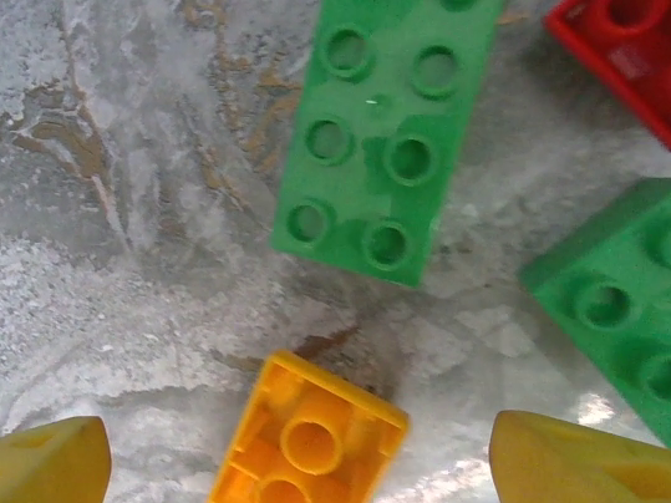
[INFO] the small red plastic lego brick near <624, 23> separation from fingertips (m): 0.092
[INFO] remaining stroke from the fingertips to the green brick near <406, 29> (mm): 26
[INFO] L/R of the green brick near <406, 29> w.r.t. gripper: right
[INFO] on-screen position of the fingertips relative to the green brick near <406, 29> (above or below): below
